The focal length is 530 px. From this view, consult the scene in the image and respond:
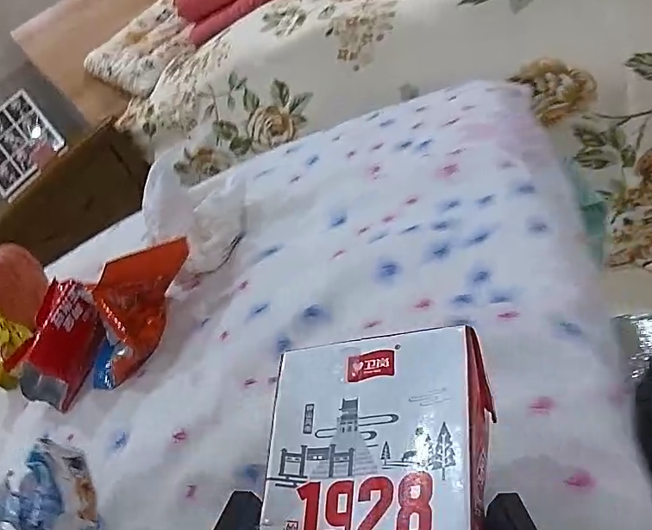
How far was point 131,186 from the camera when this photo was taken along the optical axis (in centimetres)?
144.4

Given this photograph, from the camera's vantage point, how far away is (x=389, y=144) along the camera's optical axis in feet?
1.118

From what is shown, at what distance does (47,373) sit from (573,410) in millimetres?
262

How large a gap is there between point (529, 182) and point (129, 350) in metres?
0.221

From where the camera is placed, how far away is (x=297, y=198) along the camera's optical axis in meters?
0.337

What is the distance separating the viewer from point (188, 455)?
8.02 inches

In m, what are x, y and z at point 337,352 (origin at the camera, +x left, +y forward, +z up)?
(-0.003, 0.126, -0.021)

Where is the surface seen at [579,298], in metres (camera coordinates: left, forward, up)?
(-0.093, 0.180, -0.010)

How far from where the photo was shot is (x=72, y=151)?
1.316 metres

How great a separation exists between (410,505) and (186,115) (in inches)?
53.00

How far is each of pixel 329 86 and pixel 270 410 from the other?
91.8cm

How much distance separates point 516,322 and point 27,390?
0.900ft

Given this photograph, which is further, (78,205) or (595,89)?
(78,205)

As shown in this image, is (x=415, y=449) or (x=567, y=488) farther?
(x=567, y=488)

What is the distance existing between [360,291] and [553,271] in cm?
8.2

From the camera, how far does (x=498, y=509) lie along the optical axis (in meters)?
0.093

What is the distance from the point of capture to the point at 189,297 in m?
0.307

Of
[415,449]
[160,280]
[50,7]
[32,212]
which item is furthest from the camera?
[50,7]

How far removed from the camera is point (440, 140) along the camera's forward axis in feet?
1.012

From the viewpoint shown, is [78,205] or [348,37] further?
[78,205]

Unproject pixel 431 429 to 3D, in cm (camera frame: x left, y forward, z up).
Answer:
(-2.1, 10.2, -3.3)

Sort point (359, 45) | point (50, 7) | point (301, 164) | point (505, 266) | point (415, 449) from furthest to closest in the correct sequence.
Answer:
point (50, 7)
point (359, 45)
point (301, 164)
point (505, 266)
point (415, 449)

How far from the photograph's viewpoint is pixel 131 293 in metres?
0.276
